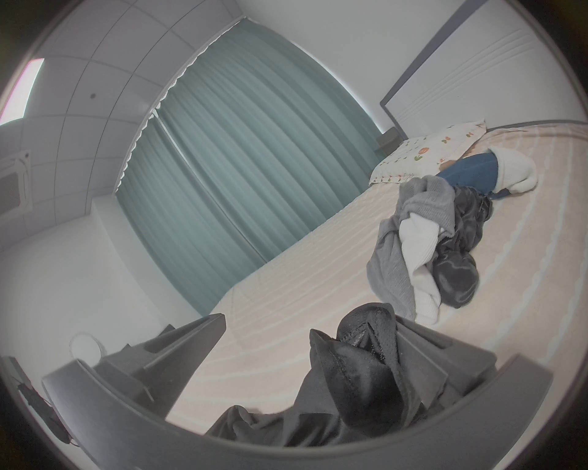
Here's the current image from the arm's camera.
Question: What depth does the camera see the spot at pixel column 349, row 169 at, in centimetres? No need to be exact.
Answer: 135 cm

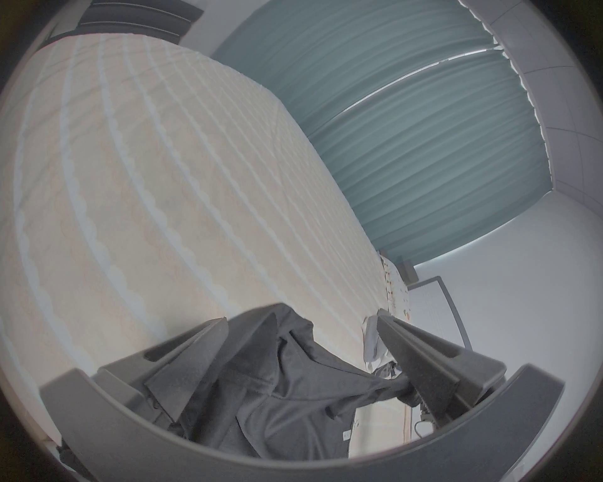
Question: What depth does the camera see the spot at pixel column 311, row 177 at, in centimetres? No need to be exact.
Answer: 68 cm

